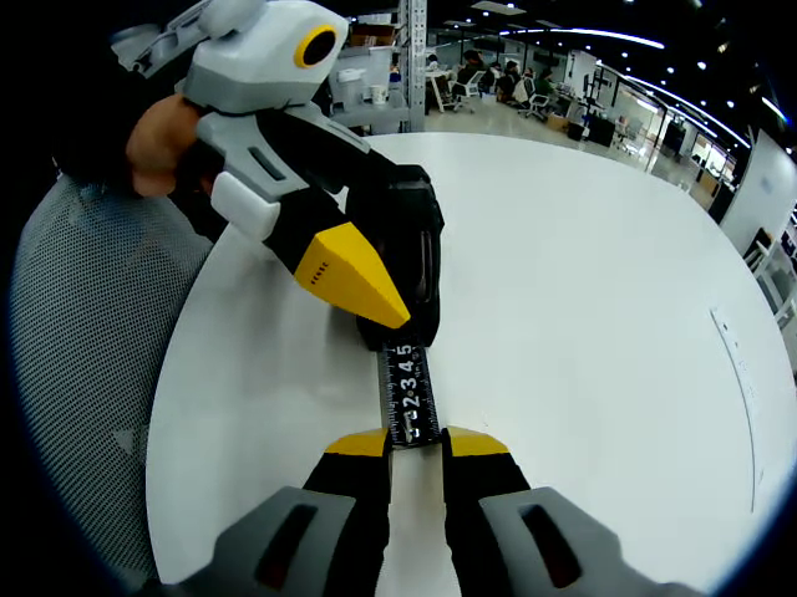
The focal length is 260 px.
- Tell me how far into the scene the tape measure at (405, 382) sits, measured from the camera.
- roughly 130 mm
